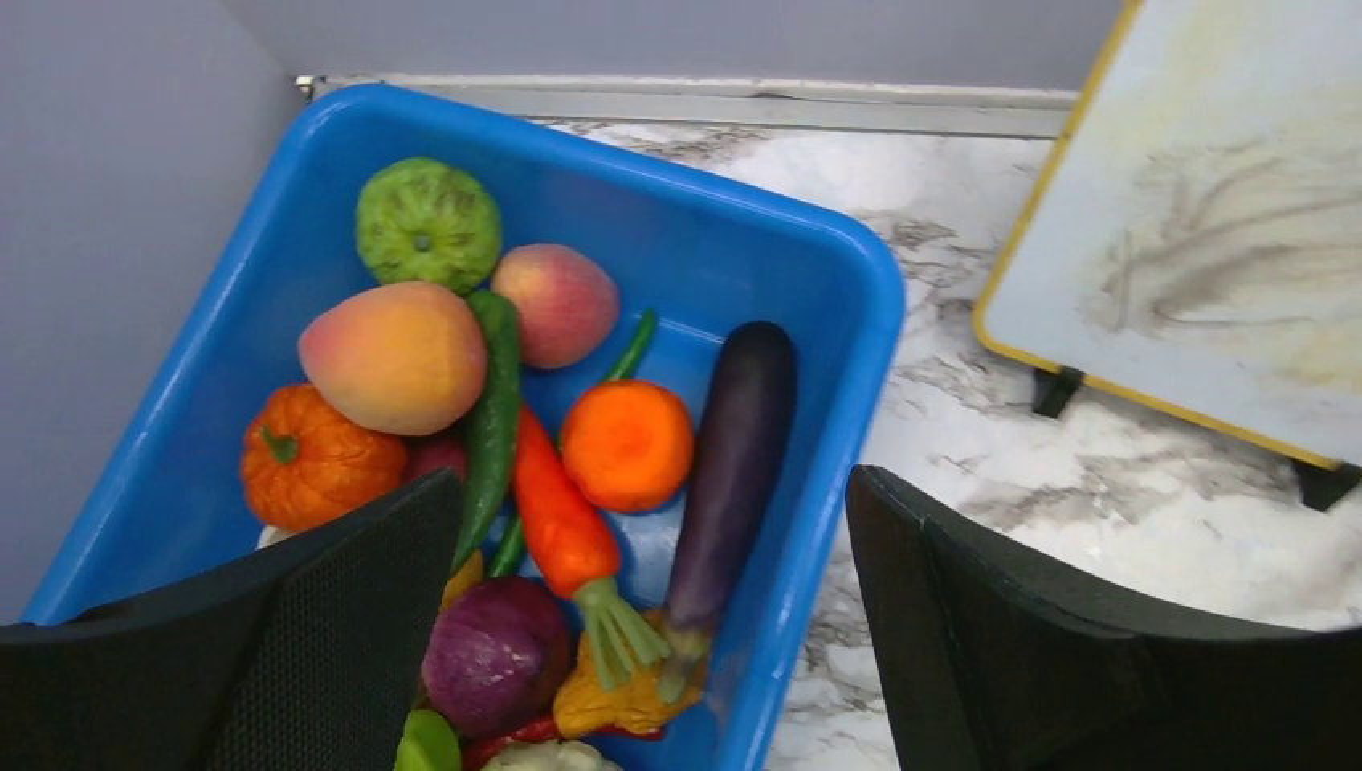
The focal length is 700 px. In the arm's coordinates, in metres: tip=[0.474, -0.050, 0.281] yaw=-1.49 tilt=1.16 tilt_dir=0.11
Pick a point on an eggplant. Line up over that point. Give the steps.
Eggplant: pixel (749, 405)
Spot straight below the gripper: (694, 549)
Error right in the image ≈ 0.030 m
Error up in the image ≈ 0.075 m
Image right, in the arm's axes = (cos(yaw), sin(yaw)) = (cos(-1.49), sin(-1.49)) = (0.081, -0.997)
Image up, in the arm's axes = (-sin(yaw), cos(yaw)) = (0.997, 0.081)
Move = error right * image right + error up * image up = 0.030 * (0.081, -0.997) + 0.075 * (0.997, 0.081) = (0.077, -0.024) m
Goal = tip + move = (0.474, -0.050) + (0.077, -0.024) = (0.551, -0.074) m
Length of the move = sqrt(0.077^2 + (-0.024)^2) = 0.081 m
Lined up before the move (within 0.02 m)? 0.081 >= 0.02, so no
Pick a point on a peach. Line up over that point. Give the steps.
Peach: pixel (389, 349)
Spot straight below the gripper: (694, 549)
Error right in the image ≈ -0.126 m
Error up in the image ≈ 0.079 m
Image right, in the arm's axes = (cos(yaw), sin(yaw)) = (cos(-1.49), sin(-1.49)) = (0.081, -0.997)
Image up, in the arm's axes = (-sin(yaw), cos(yaw)) = (0.997, 0.081)
Move = error right * image right + error up * image up = -0.126 * (0.081, -0.997) + 0.079 * (0.997, 0.081) = (0.069, 0.132) m
Goal = tip + move = (0.474, -0.050) + (0.069, 0.132) = (0.543, 0.082) m
Length of the move = sqrt(0.069^2 + 0.132^2) = 0.149 m
Lined up before the move (within 0.02 m)? 0.149 >= 0.02, so no
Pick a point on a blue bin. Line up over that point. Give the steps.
Blue bin: pixel (725, 256)
Spot straight below the gripper: (694, 549)
Error right in the image ≈ 0.019 m
Error up in the image ≈ 0.143 m
Image right, in the arm's axes = (cos(yaw), sin(yaw)) = (cos(-1.49), sin(-1.49)) = (0.081, -0.997)
Image up, in the arm's axes = (-sin(yaw), cos(yaw)) = (0.997, 0.081)
Move = error right * image right + error up * image up = 0.019 * (0.081, -0.997) + 0.143 * (0.997, 0.081) = (0.144, -0.007) m
Goal = tip + move = (0.474, -0.050) + (0.144, -0.007) = (0.618, -0.057) m
Length of the move = sqrt(0.144^2 + (-0.007)^2) = 0.144 m
Lined up before the move (within 0.02 m)? 0.144 >= 0.02, so no
